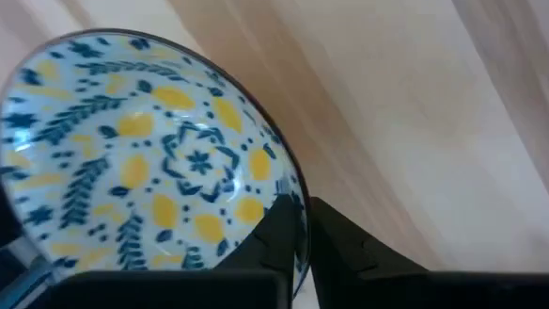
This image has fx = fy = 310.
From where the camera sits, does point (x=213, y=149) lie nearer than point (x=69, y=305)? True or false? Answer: False.
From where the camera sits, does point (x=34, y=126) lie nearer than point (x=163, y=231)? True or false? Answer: True.
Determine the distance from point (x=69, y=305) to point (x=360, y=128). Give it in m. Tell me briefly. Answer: I'd say 0.116 metres.
